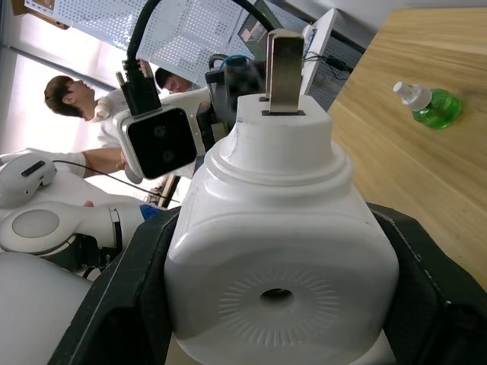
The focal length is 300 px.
Operator: Jaw opening for the bottle at pixel (x=435, y=106)? Use mm. Digits only.
Robot: 44
Operator: I need the length of the white cap at pixel (x=416, y=96). Use mm. Digits only.
Robot: 46
